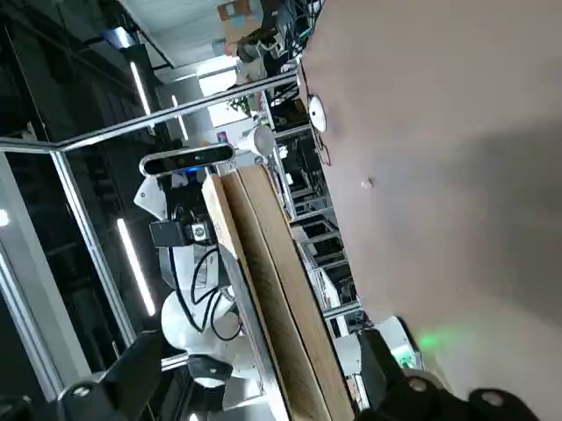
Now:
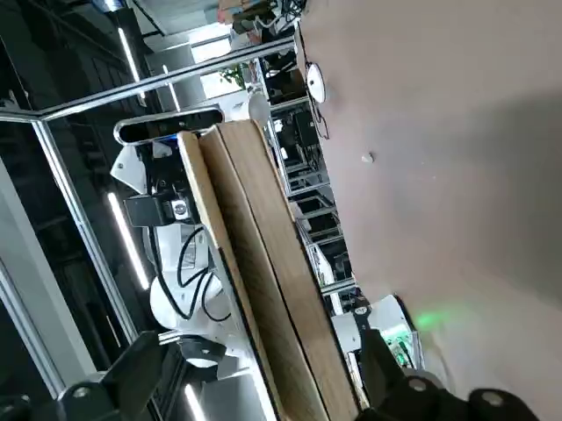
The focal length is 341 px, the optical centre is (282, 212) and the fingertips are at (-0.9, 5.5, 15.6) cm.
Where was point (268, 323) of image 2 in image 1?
[276, 324]
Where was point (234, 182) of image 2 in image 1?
[249, 211]
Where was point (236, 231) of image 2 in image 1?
[250, 247]
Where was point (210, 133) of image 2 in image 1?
[230, 174]
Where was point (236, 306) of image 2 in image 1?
[250, 308]
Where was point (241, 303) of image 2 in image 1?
[255, 303]
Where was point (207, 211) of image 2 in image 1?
[229, 231]
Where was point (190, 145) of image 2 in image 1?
[217, 185]
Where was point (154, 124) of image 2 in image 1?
[173, 159]
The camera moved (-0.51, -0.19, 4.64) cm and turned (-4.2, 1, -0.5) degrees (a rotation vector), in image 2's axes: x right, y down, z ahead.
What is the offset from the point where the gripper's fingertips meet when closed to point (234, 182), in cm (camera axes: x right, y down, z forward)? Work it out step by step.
In image 1: (249, 211)
Lens distortion: small
Corrected for the turn = (249, 211) rotated by (4.2, -1, 0.5) degrees = (243, 186)
Shift in x = 243 - 234 = 9 px, too small to triangulate
Depth by eye ≈ 16.1 cm
Right of the camera = (x - centre x) * depth / focal length = (234 - 282) * 16.1 / 341 = -2.3 cm
Down from the camera = (y - centre y) * depth / focal length = (182 - 212) * 16.1 / 341 = -1.4 cm
From the fingertips = (right, down, depth) - fingertips = (-2.3, -1.4, 16.1) - (-0.9, 5.5, 15.6) = (-1.4, -6.9, 0.5) cm
If I closed now, would that point be between the fingertips? no
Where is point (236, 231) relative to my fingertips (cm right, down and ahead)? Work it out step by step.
In image 1: (250, 247)
Lens distortion: small
Corrected for the turn = (250, 247) rotated by (4.2, -1, 0.5) degrees = (244, 222)
Shift in y = 222 - 231 = -9 px, too small to triangulate
Depth by eye ≈ 16.5 cm
Right of the camera = (x - centre x) * depth / focal length = (236 - 282) * 16.5 / 341 = -2.2 cm
Down from the camera = (y - centre y) * depth / focal length = (231 - 212) * 16.5 / 341 = 0.9 cm
From the fingertips = (right, down, depth) - fingertips = (-2.2, 0.9, 16.5) - (-0.9, 5.5, 15.6) = (-1.3, -4.6, 0.9) cm
If I closed now, would that point be between the fingertips? no
